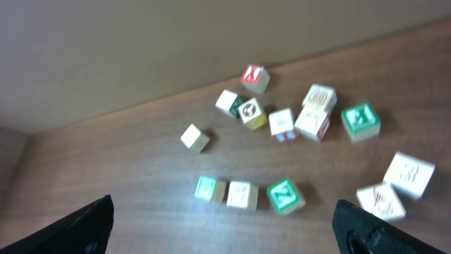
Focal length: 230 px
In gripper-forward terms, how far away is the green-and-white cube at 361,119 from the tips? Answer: approximately 15.8 centimetres
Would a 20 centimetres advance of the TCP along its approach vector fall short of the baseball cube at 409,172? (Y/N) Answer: N
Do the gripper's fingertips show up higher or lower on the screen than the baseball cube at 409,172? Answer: lower
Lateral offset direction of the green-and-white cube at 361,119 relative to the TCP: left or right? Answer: right
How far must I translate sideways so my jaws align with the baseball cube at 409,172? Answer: right: 17.3 centimetres
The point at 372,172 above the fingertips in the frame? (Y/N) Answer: Y
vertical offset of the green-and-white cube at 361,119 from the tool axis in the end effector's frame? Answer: down: 2.5 centimetres
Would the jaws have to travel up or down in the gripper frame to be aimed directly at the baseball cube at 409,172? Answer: down
